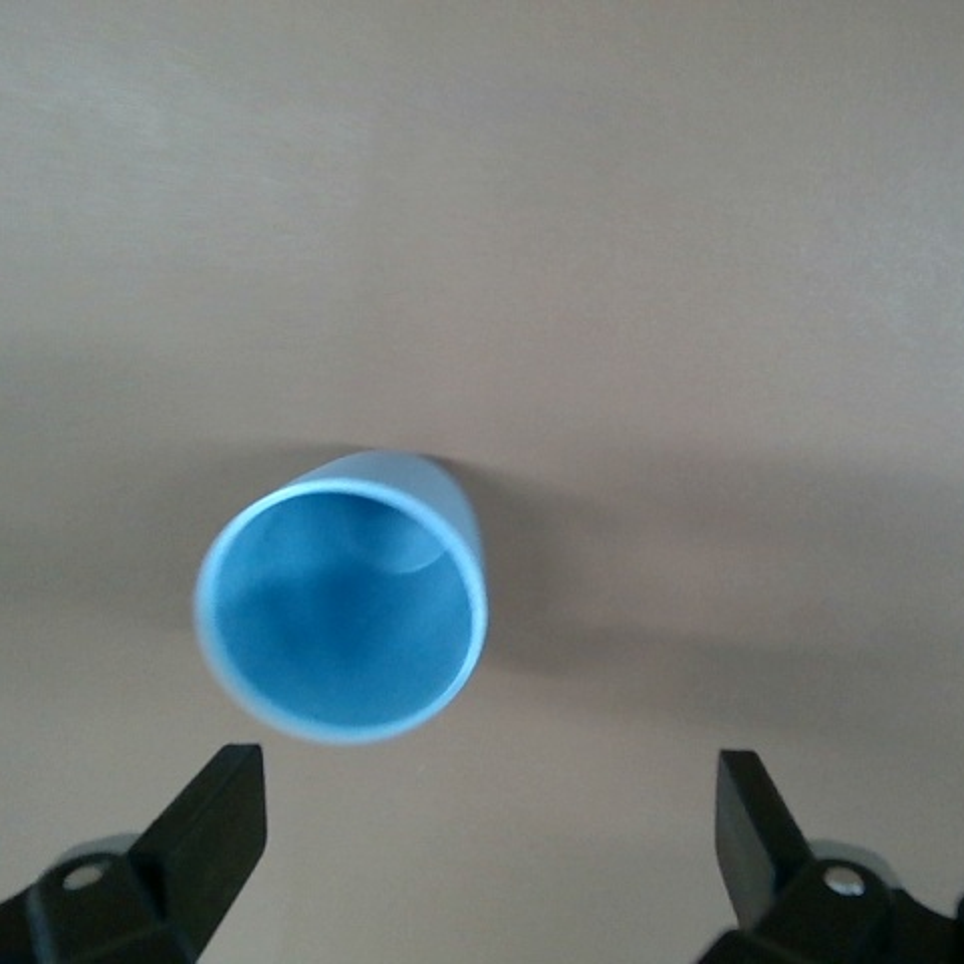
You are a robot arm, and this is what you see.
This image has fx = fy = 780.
Prompt: Along the line the hand is pointing, how far ahead of the fingertips does the cup at (340, 593) lie? Tell me briefly.
Response: Looks like 5.5 inches.

Prompt: how far to strafe and how far to raise or lower to aim at the cup at (340, 593)
Tell me briefly.
Response: Approximately 2.7 inches to the left and 0.1 inches up.

